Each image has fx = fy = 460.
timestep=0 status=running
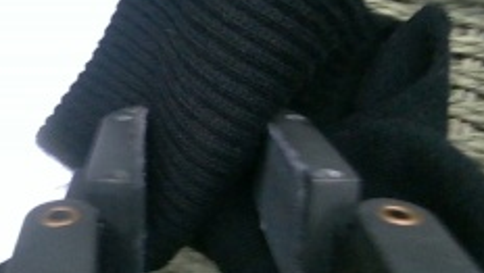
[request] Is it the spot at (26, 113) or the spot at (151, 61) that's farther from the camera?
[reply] the spot at (26, 113)
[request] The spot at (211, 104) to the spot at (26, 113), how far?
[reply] 6 centimetres
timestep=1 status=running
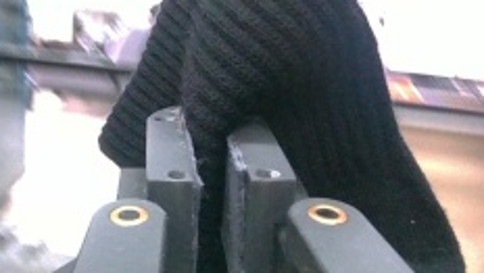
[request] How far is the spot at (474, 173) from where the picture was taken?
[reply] 159 centimetres
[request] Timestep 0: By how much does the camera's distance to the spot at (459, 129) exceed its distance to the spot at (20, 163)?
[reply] 3 centimetres
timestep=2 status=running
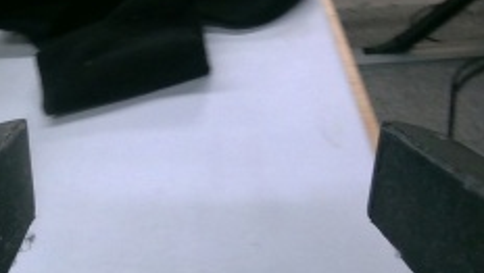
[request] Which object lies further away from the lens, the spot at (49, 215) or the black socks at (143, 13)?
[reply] the black socks at (143, 13)
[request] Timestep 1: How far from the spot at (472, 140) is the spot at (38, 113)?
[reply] 173 centimetres
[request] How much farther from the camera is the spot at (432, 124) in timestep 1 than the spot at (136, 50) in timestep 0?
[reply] 145 centimetres
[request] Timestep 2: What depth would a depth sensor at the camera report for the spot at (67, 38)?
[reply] 22 centimetres
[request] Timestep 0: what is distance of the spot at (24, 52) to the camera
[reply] 12 centimetres
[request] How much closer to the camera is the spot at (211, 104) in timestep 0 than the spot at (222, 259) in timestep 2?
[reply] 7 centimetres
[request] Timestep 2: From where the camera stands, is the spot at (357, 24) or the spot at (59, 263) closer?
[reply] the spot at (59, 263)
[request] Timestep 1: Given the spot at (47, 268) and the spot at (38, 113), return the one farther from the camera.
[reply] the spot at (38, 113)
